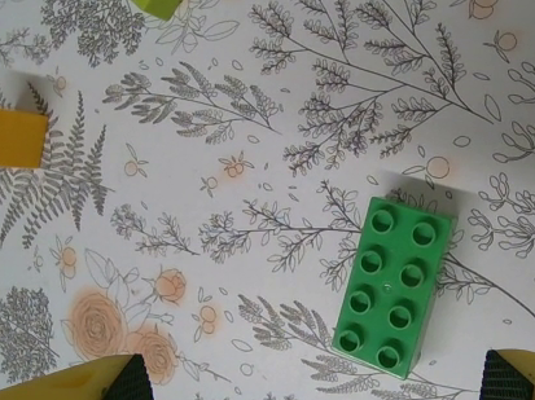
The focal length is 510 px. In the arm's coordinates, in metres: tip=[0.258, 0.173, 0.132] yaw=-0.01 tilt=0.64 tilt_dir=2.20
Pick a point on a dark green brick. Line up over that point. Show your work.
Dark green brick: at (394, 284)
Going straight down, the gripper lands at: (427, 294)
Error right in the picture ≈ -0.012 m
Error up in the picture ≈ 0.003 m
Picture right, in the arm's axes = (cos(yaw), sin(yaw)) = (cos(-0.01), sin(-0.01)) = (1.000, -0.010)
Picture up, in the arm's axes = (-sin(yaw), cos(yaw)) = (0.010, 1.000)
Move = error right × picture right + error up × picture up = -0.012 × (1.000, -0.010) + 0.003 × (0.010, 1.000) = (-0.012, 0.003) m
New position = tip + move = (0.258, 0.173) + (-0.012, 0.003) = (0.246, 0.176) m
Distance to move = √((-0.012)² + 0.003²) = 0.012 m
Already lined up (within 0.02 m)? 0.012 < 0.02, so yes
